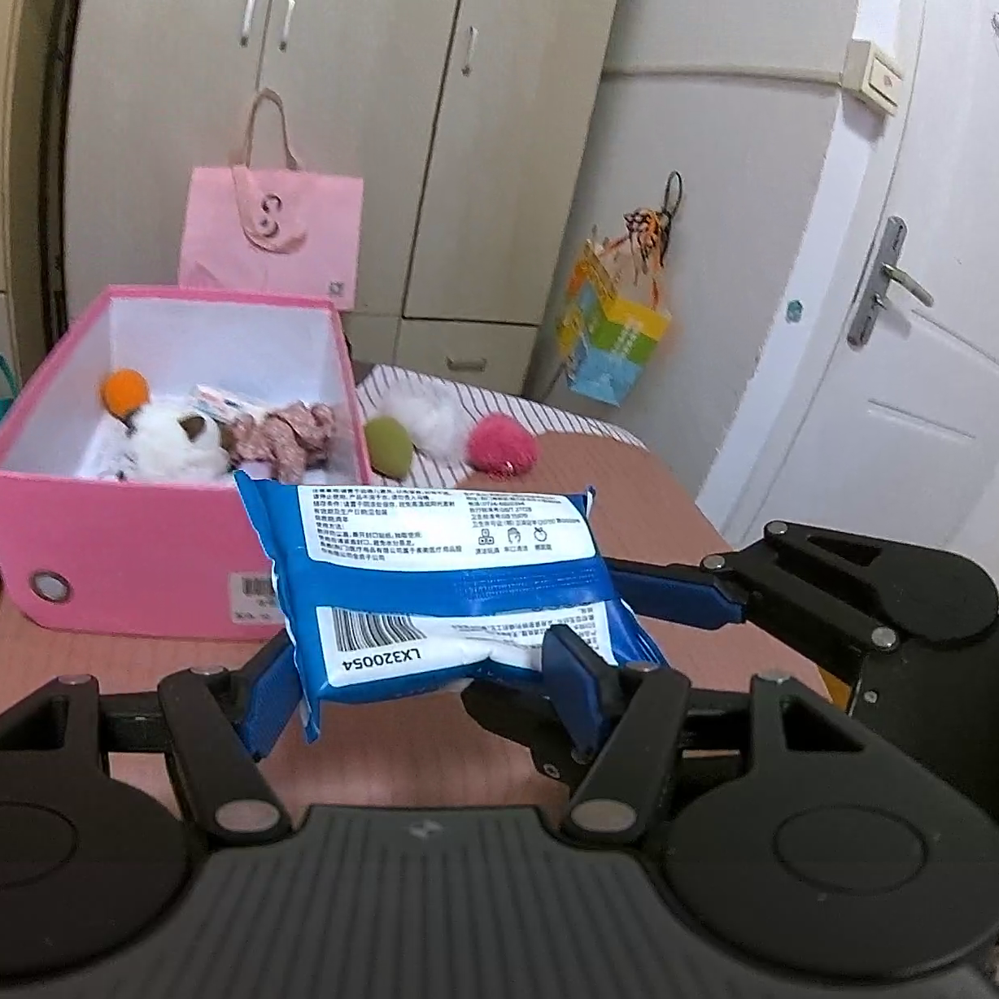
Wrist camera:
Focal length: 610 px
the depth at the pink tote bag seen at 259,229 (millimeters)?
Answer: about 959 mm
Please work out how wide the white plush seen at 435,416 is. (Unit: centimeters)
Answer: about 7.9 cm
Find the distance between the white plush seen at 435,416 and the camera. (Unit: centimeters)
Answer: about 52.0 cm
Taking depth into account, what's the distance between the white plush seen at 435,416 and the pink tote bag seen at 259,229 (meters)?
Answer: about 0.661 m
